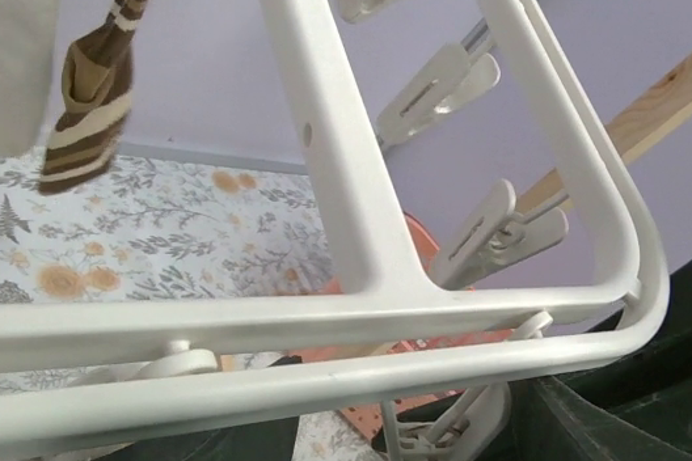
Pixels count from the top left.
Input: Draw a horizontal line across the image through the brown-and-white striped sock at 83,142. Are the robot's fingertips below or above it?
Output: Below.
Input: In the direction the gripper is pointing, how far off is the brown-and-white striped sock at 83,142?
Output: Approximately 21.4 centimeters.
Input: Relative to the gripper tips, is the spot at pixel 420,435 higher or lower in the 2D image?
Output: Lower.
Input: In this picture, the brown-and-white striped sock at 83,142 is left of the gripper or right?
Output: Left.
